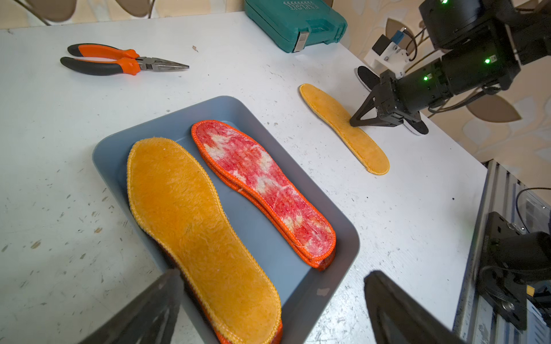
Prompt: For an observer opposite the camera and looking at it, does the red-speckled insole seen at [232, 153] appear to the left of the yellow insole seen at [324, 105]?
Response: No.

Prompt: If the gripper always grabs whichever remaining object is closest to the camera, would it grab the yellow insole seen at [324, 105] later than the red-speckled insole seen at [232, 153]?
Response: Yes.

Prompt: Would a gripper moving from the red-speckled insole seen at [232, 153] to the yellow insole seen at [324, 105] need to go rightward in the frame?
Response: Yes.

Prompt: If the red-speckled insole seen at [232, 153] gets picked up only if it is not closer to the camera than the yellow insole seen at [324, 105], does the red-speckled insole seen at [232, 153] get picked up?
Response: No.

